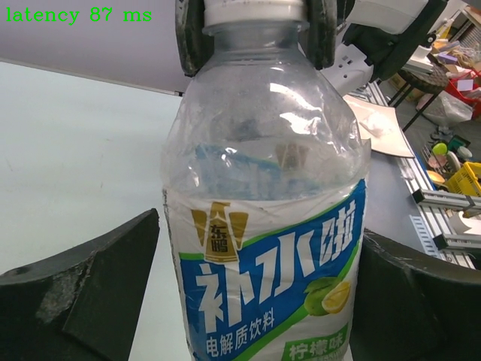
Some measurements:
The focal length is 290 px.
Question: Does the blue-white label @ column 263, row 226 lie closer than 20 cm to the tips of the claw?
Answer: Yes.

